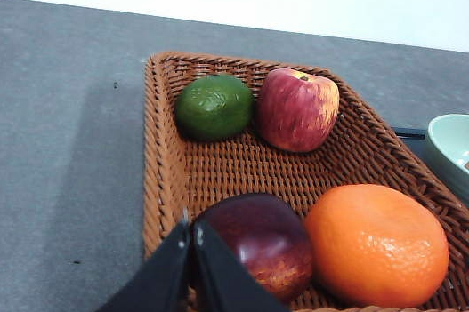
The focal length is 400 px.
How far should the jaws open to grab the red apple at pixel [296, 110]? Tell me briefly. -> Approximately 6.8 cm.
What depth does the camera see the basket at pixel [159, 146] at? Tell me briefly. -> It's roughly 25.6 cm from the lens.
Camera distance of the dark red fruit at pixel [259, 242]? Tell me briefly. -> Looks like 19.6 cm.
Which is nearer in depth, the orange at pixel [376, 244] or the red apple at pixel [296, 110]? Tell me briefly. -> The closer one is the orange.
